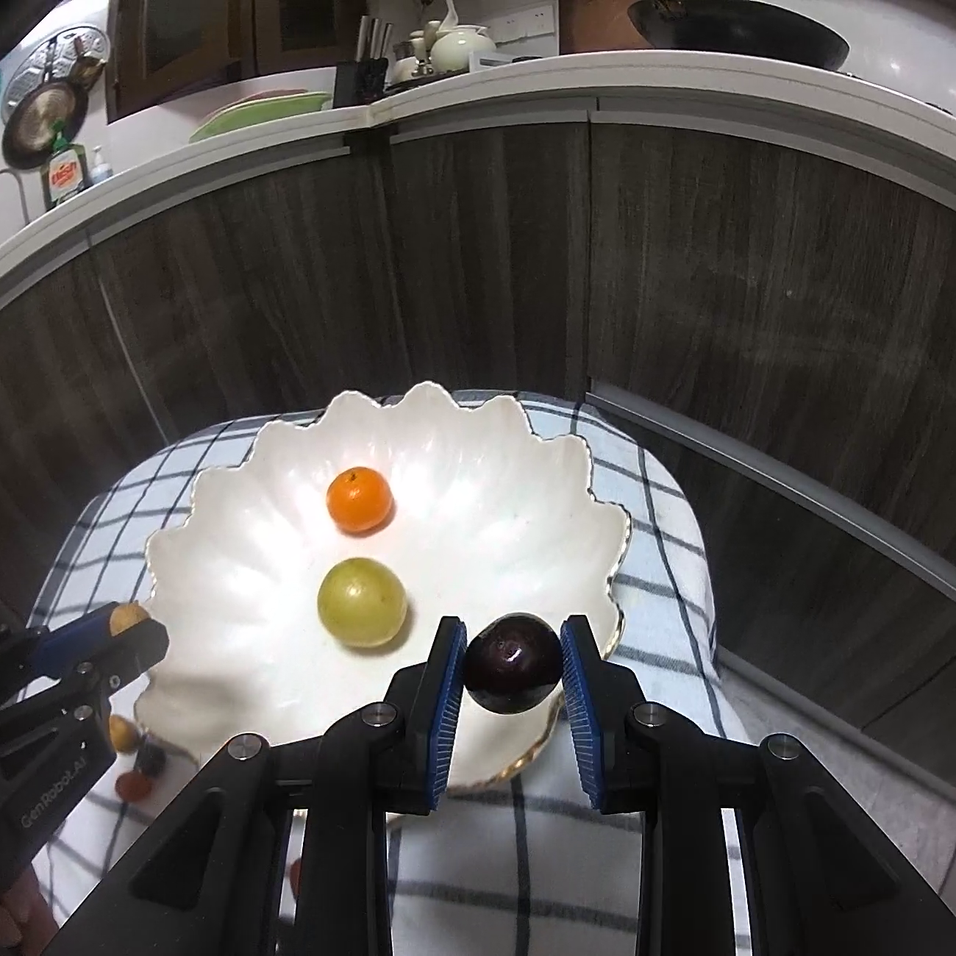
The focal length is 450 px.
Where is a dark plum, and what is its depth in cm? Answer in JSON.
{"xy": [515, 659], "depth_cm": 10.3}
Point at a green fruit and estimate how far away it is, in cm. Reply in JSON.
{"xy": [360, 596], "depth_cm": 21.2}
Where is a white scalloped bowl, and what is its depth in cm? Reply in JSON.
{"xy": [499, 526], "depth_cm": 28.9}
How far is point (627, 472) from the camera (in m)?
0.333
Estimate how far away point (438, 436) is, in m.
0.310
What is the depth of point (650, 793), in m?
0.060
